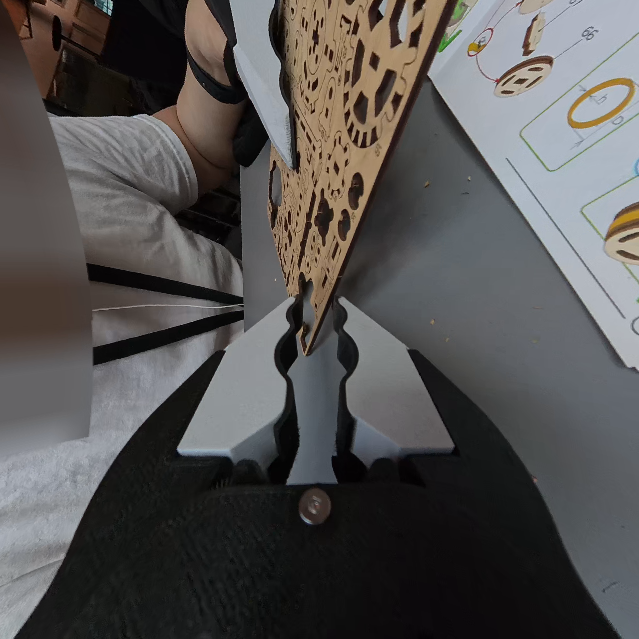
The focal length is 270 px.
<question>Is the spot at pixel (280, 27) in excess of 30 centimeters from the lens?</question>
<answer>No</answer>
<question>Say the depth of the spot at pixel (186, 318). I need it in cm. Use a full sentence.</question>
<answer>Measured from the camera, the spot at pixel (186, 318) is 29.5 centimeters away.</answer>
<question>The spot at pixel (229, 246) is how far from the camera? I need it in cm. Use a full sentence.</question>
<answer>The camera sees the spot at pixel (229, 246) at a depth of 213.2 centimeters.</answer>
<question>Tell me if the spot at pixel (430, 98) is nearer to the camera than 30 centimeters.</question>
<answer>Yes</answer>
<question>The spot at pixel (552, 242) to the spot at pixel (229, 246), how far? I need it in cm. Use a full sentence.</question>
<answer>distance from the spot at pixel (552, 242) to the spot at pixel (229, 246) is roughly 226.1 centimeters</answer>
